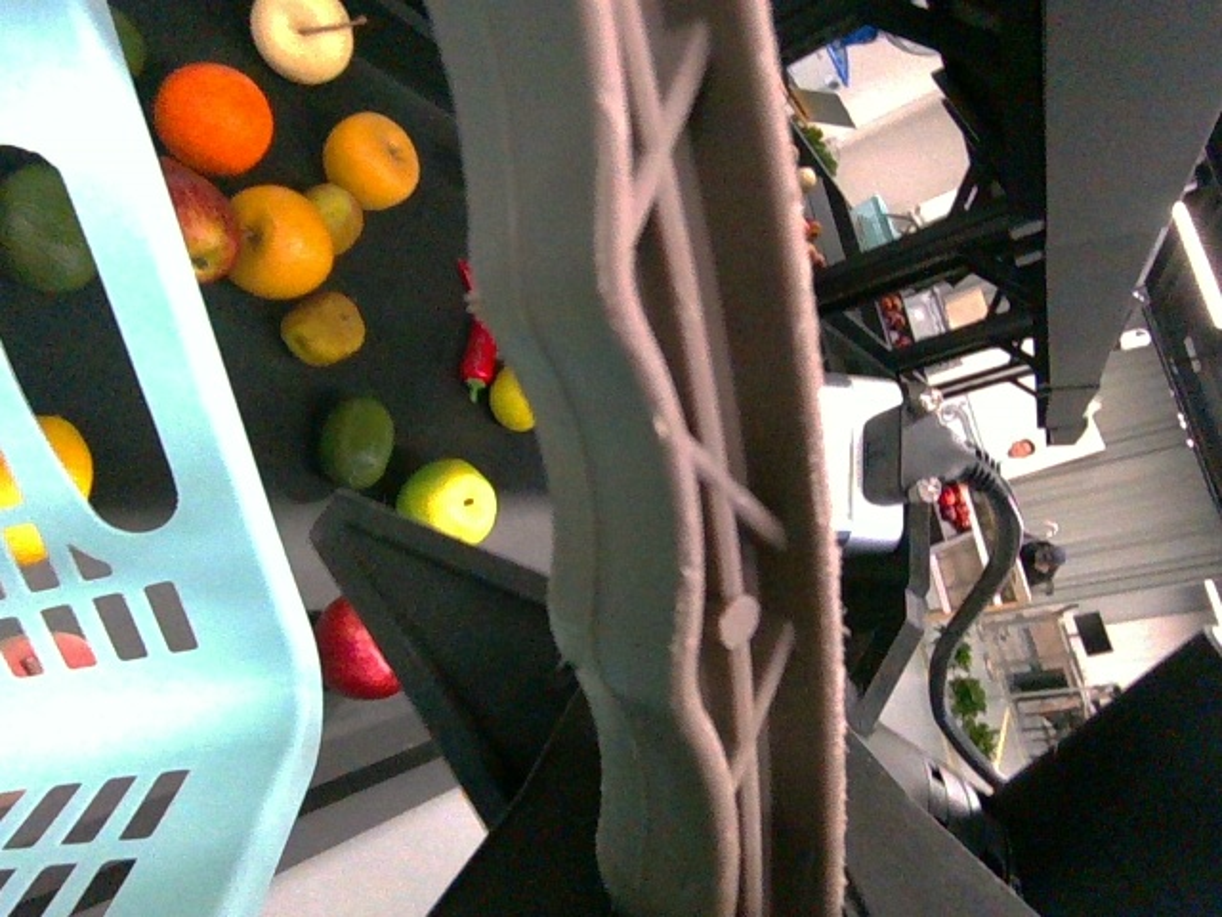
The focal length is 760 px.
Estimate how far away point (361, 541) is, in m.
0.119
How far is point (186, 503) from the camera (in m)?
0.202
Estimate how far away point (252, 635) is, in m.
0.224
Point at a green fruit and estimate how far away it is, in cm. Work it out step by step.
Position in the image: (358, 430)
Edges: (319, 443), (392, 443)
Apparent size = 392 - 319 = 73 px
Physical size ≈ 5.3 cm
Distance from the camera = focal length * physical size / apparent size = 760 * 5.3 / 73 = 55.2 cm
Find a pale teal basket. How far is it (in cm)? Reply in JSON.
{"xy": [155, 765], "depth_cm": 21.0}
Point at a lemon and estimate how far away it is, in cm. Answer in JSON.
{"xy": [503, 402], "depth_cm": 75.6}
